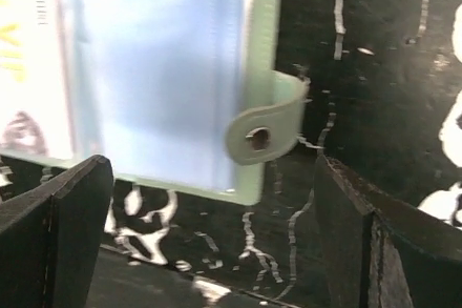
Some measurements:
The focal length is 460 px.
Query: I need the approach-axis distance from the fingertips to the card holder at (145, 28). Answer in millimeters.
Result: 61 mm
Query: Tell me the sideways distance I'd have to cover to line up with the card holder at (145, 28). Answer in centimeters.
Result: left: 2.7 cm
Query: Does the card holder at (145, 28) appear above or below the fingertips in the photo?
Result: above
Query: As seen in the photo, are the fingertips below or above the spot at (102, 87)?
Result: below
